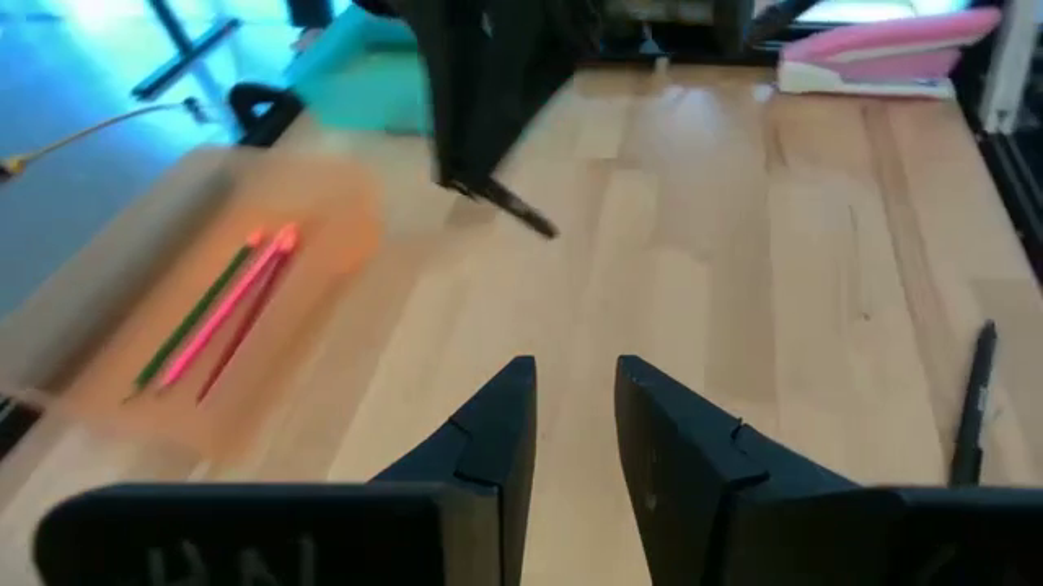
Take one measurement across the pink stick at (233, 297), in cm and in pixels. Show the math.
Physical span ≈ 17.2 cm
Edges: (162, 385), (293, 225)
Span in the image = √((293 − 162)² + (385 − 225)²) = 207 px
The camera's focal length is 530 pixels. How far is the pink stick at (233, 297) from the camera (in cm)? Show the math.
Depth = focal length × physical span / span in the image = 530 × 17.2 / 207 = 44.0 cm
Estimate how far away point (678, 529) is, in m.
0.074
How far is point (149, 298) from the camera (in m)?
0.457
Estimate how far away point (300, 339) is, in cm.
41.7
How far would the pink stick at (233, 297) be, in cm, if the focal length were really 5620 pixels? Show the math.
Depth = focal length × physical span / span in the image = 5620 × 17.2 / 207 = 467.0 cm
